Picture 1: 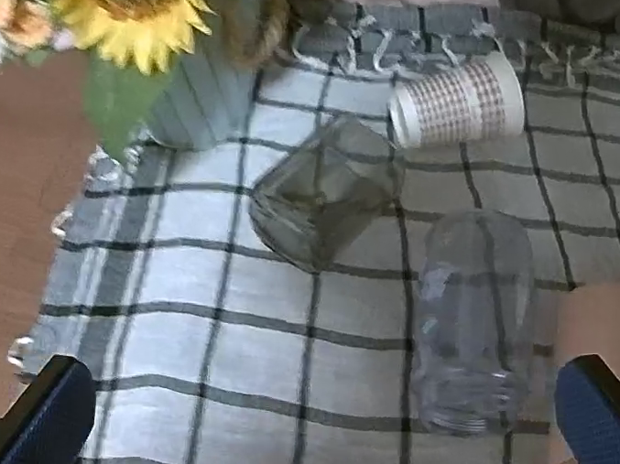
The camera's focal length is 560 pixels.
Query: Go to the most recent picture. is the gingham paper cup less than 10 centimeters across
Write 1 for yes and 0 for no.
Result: 1
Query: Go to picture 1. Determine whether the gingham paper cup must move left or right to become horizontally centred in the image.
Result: Left.
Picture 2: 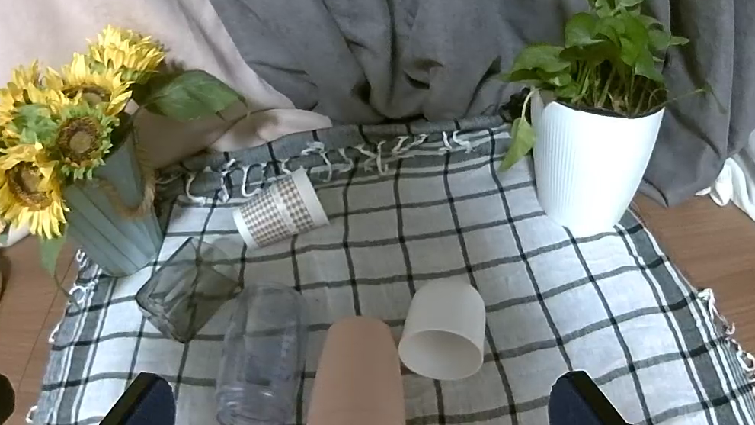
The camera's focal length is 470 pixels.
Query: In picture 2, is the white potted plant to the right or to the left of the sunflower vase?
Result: Right.
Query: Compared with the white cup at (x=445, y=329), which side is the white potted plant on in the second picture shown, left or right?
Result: Right.
